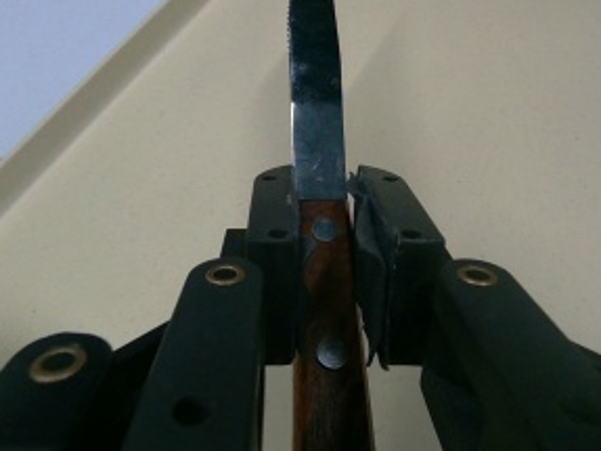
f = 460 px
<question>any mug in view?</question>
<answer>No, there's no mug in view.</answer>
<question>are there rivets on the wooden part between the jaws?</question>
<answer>Yes, two round metal rivets are visible on it.</answer>
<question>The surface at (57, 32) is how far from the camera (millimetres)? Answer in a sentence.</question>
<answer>The surface at (57, 32) has a depth from the camera of 243 mm.</answer>
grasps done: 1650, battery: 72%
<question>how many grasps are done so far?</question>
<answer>1650 grasps</answer>
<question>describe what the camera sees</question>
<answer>A knife with a brown wooden handle sits between two black gripper jaws, over a plain cream-colored surface.</answer>
